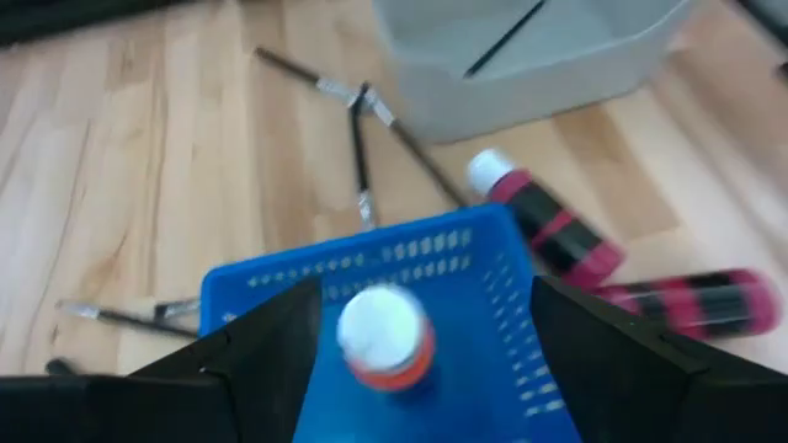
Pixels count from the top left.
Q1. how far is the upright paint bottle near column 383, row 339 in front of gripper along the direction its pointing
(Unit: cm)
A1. 1.1 cm

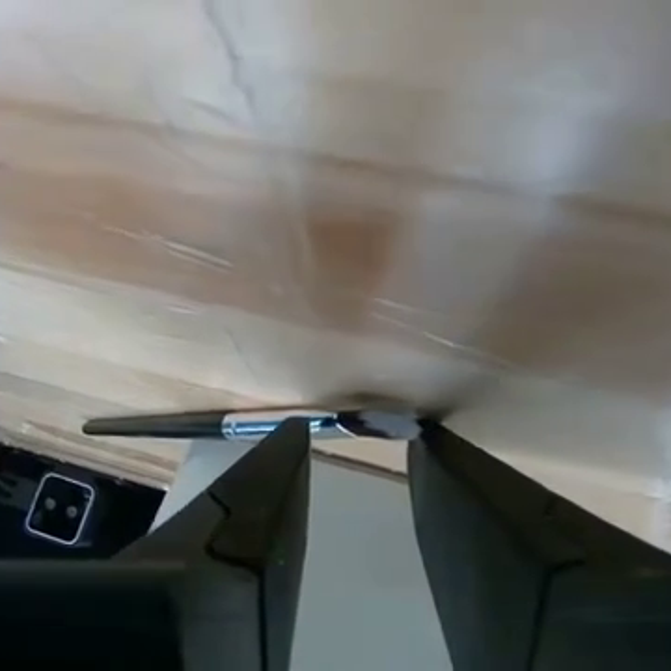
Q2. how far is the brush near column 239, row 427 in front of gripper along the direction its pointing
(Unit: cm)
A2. 3.2 cm

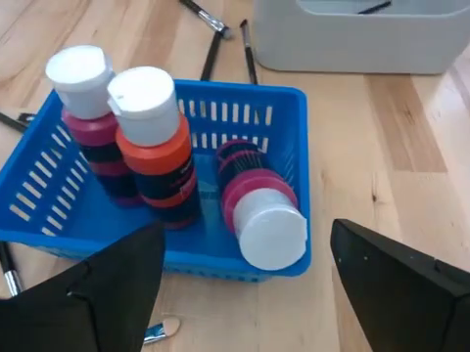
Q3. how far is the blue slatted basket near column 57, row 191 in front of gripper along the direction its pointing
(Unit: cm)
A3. 7.7 cm

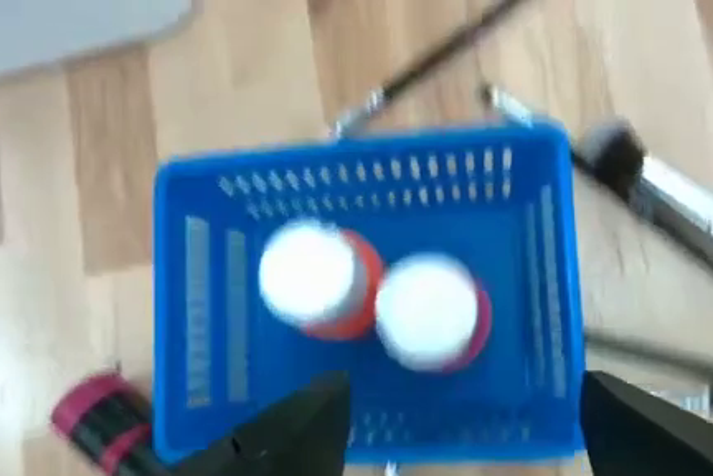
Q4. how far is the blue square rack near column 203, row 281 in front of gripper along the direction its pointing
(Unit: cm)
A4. 11.6 cm

